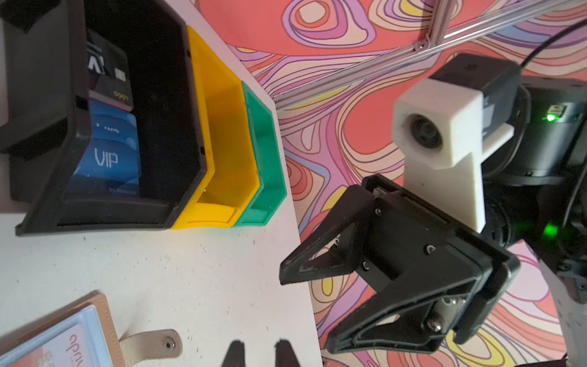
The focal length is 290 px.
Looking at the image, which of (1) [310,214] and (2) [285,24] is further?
(1) [310,214]

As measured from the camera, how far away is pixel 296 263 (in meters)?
0.176

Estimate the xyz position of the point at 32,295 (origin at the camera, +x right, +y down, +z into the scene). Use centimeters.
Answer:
(-16.4, 6.6, 15.7)

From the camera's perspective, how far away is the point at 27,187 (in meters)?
0.155

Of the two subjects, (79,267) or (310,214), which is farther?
(310,214)

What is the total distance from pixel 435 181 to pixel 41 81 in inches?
9.49

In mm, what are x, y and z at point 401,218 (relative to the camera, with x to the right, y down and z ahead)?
(66, 21, 188)

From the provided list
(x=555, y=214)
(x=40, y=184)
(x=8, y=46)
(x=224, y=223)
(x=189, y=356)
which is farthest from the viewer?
(x=224, y=223)

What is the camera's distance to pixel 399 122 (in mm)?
152

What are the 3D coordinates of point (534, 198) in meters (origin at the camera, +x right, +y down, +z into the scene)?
(0.183, 0.012, 0.244)

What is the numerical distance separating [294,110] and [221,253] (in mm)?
626

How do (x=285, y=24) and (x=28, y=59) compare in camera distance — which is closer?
(x=28, y=59)

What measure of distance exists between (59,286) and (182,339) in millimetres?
139

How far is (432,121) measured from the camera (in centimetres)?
13.7

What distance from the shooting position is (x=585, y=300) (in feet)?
0.823

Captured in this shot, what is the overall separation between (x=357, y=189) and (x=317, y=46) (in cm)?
62.4

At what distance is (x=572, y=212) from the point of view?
22.3cm

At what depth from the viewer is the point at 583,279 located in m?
0.234

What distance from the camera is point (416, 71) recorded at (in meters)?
0.844

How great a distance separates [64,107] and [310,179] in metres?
0.757

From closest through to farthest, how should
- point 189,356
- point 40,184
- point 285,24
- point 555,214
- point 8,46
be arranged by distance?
point 40,184 → point 8,46 → point 555,214 → point 189,356 → point 285,24

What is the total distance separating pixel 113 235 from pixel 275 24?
0.558 m

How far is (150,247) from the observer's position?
0.263 meters
